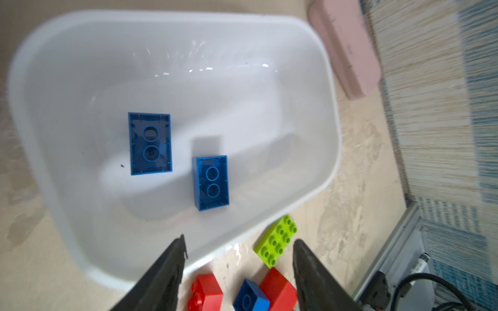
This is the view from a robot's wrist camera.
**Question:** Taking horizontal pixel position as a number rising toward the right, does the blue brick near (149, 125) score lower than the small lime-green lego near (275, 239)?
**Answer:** yes

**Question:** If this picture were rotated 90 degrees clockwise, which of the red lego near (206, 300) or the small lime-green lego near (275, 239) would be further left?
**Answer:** the red lego

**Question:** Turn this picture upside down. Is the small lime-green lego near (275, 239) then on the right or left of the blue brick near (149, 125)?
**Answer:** left

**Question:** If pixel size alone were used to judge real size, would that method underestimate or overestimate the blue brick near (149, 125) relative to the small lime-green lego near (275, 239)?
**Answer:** overestimate

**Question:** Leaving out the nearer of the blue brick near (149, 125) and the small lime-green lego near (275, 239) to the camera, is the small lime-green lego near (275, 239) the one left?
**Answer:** yes

